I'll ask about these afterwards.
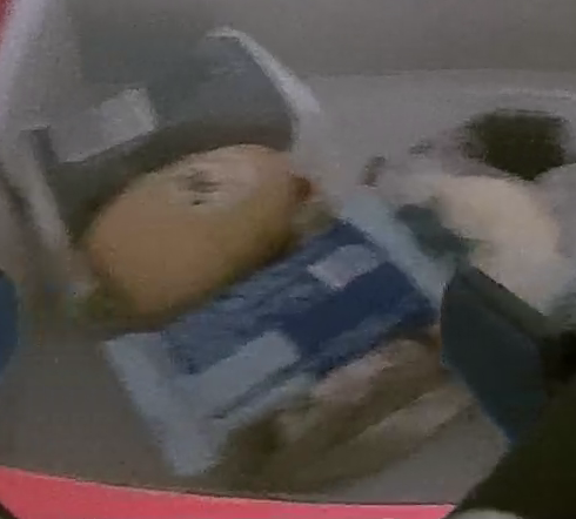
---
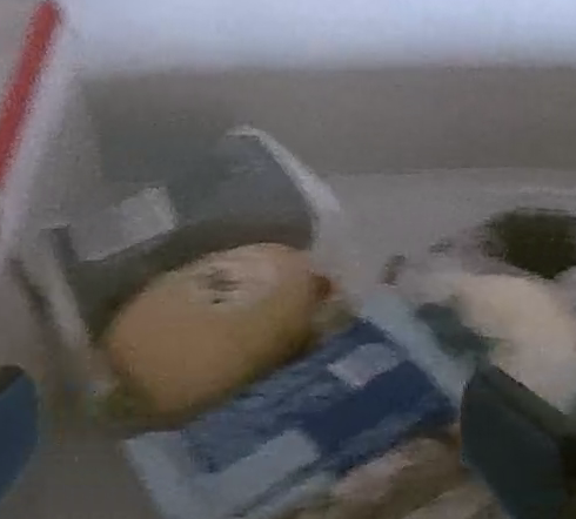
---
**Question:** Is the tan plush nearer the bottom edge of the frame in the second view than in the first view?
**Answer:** yes

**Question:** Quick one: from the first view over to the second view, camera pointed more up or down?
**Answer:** up

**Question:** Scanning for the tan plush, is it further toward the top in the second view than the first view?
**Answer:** no

